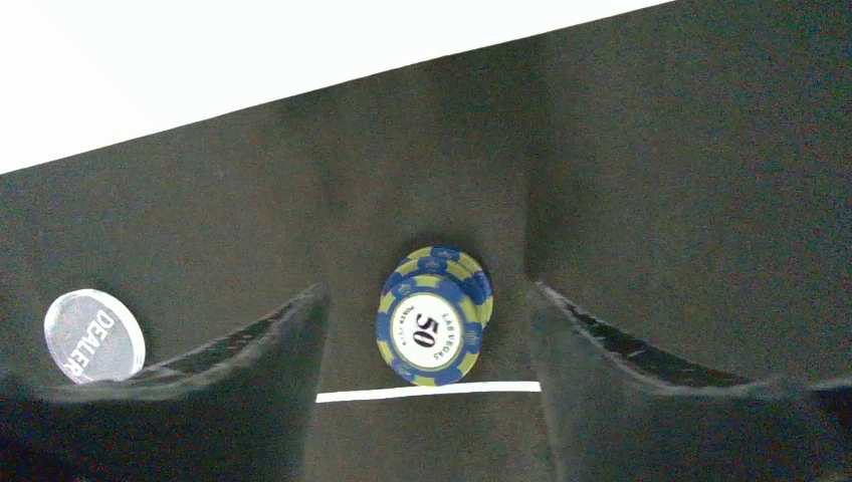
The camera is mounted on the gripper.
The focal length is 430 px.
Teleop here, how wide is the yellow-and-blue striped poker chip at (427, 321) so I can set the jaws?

approx. 38 mm

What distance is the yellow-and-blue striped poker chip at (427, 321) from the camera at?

approx. 152 mm

